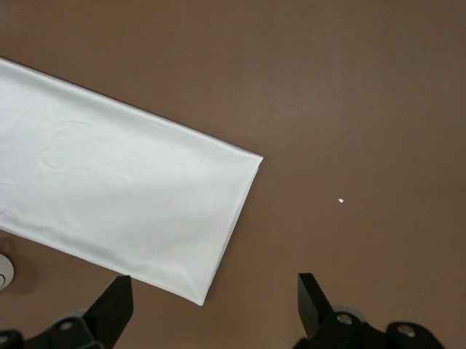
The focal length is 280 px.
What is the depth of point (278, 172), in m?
0.59
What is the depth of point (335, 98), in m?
0.57
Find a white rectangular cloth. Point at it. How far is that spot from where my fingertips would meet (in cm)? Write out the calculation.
Where the fingertips would meet: pixel (216, 278), depth ≈ 16.4 cm
White rectangular cloth: pixel (109, 183), depth ≈ 59.7 cm
Forward = object depth - fingertip depth = 59.7 - 16.4 = 43.3 cm
Right of the fingertips ≈ -25.5 cm
Down from the fingertips ≈ -4.3 cm
Straight-line distance = √(forward² + right² + down²) = √(43.3² + (-25.5)² + (-4.3)²) = 50.4 cm
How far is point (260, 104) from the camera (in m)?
0.57
